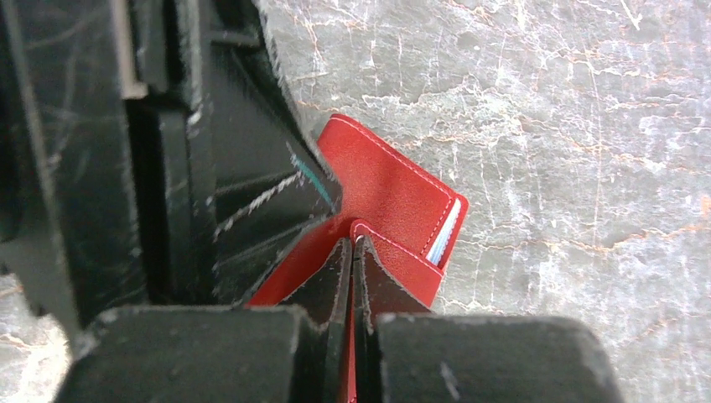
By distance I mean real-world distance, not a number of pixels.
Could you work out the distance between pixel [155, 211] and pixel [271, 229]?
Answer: 4.2 cm
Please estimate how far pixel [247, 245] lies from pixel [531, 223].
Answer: 16.8 cm
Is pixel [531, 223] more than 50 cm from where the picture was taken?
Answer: nope
